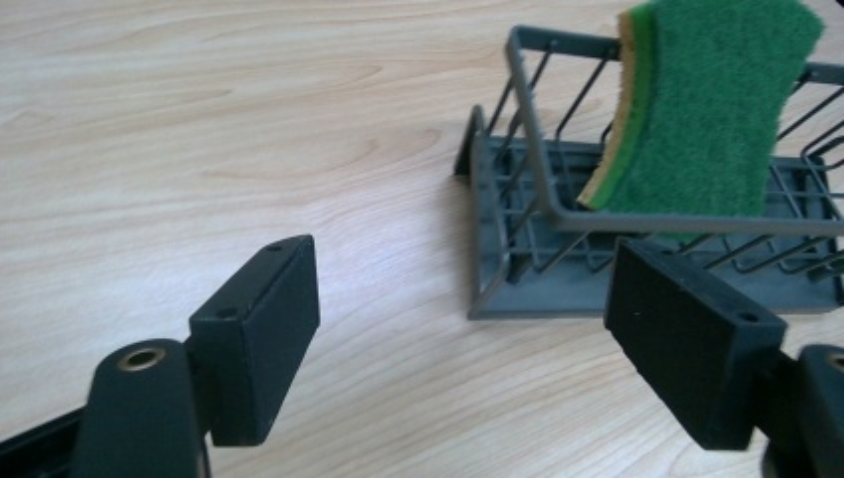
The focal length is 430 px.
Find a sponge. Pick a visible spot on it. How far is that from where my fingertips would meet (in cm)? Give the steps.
Where the fingertips would meet: pixel (459, 268), depth ≈ 11.4 cm
Sponge: pixel (713, 52), depth ≈ 16.9 cm
Ahead = object depth - fingertip depth = 16.9 - 11.4 = 5.5 cm
Right of the fingertips ≈ 10.5 cm
Down from the fingertips ≈ -8.1 cm
Total distance = √(ahead² + right² + down²) = √(5.5² + 10.5² + (-8.1)²) = 14.4 cm
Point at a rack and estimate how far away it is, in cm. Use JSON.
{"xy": [546, 239], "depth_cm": 21.1}
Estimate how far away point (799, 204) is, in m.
0.258
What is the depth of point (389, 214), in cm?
24.4
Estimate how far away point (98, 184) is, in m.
0.221
